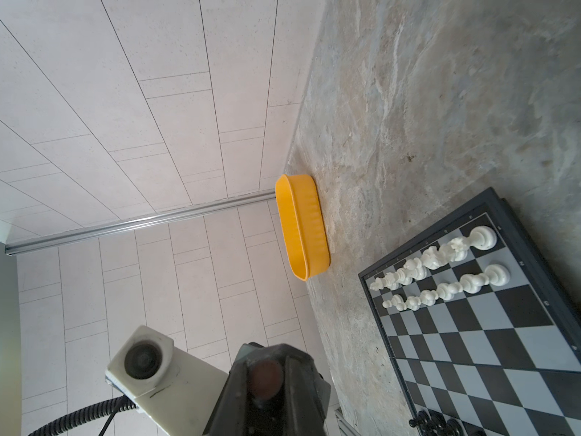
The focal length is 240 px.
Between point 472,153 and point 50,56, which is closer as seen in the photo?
point 472,153

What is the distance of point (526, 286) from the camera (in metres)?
0.19

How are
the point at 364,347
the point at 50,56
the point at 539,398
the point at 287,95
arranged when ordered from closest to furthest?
the point at 539,398
the point at 50,56
the point at 364,347
the point at 287,95

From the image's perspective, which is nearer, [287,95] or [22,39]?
[22,39]

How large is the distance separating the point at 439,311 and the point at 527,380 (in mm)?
79

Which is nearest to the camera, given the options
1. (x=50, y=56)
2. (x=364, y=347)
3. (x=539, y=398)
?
(x=539, y=398)

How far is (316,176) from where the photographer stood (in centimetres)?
57.1

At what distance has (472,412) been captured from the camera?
0.819 feet

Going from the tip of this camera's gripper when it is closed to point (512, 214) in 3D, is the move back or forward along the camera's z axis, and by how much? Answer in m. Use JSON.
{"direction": "forward", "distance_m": 0.107}

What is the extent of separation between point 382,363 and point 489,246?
12.79 inches

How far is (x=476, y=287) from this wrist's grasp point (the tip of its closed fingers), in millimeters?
212

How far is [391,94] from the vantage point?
31.4 centimetres

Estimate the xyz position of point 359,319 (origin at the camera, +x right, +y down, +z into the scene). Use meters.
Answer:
(0.137, 0.194, 0.496)

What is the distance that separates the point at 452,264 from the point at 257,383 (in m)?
0.23

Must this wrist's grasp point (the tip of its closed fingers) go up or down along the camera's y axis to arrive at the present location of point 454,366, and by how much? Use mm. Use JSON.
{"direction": "down", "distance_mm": 89}

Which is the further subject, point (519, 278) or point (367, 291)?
point (367, 291)

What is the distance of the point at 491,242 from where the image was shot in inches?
8.03

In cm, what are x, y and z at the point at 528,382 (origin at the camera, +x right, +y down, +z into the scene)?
(18.3, 11.9, 19.8)

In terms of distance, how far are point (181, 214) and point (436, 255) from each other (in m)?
0.84

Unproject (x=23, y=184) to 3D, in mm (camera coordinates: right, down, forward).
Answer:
(-660, -81, 552)

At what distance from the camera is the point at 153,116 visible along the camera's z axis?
516 millimetres

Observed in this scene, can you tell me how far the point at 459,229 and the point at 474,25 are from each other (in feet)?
0.50

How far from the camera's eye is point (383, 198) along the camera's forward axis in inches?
14.19

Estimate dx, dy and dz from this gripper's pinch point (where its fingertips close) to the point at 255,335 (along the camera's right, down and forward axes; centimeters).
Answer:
(-11.3, 32.2, 71.5)

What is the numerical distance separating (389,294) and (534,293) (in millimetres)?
174

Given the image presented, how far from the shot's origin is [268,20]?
43.4cm

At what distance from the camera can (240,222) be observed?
927mm
